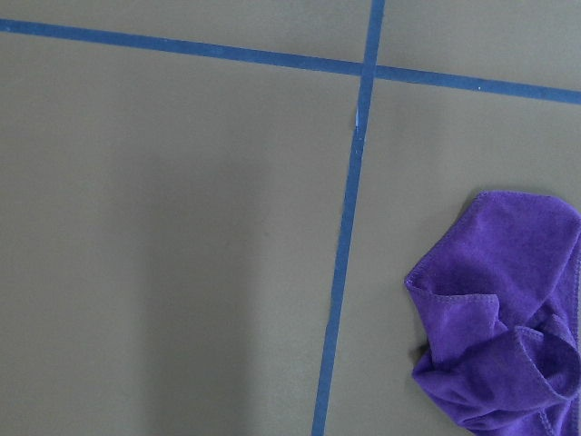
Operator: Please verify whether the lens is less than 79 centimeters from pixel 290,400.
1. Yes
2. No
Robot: 1. Yes
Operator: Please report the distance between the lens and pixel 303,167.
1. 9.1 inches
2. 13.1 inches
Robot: 2. 13.1 inches
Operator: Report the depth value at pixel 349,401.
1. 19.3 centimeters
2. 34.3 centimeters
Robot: 2. 34.3 centimeters
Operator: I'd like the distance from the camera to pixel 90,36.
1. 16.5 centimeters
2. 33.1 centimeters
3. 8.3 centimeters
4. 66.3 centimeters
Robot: 2. 33.1 centimeters
